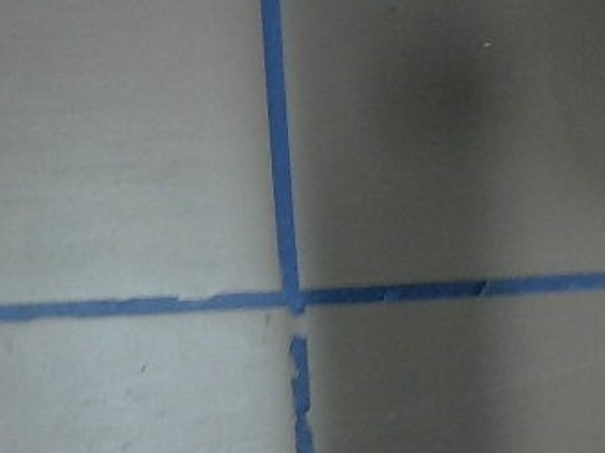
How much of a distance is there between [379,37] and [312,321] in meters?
0.157

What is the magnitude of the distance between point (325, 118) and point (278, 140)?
27mm

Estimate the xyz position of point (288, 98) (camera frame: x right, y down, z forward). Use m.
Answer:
(-0.007, -0.067, 0.440)

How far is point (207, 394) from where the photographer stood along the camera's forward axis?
0.469 m

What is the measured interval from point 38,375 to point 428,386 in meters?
0.218

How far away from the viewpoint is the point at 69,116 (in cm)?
43.9

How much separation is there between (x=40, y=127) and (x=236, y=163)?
0.106 meters

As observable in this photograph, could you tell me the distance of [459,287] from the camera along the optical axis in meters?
0.462

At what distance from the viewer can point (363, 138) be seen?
0.445 meters

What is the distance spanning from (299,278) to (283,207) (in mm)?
40

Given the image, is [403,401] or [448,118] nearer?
[448,118]

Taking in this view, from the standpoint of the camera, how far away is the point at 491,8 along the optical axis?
434 mm

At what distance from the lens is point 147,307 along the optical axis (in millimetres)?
459

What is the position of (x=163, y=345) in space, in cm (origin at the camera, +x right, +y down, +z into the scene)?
(-7.7, 6.6, 46.4)

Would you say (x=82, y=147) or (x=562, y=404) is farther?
(x=562, y=404)

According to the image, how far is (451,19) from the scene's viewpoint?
43.5 cm

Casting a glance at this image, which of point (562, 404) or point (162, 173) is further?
point (562, 404)

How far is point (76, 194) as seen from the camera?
17.59 inches

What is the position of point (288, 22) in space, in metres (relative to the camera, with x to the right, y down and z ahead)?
(-0.007, -0.105, 0.433)

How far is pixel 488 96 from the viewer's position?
0.443 m
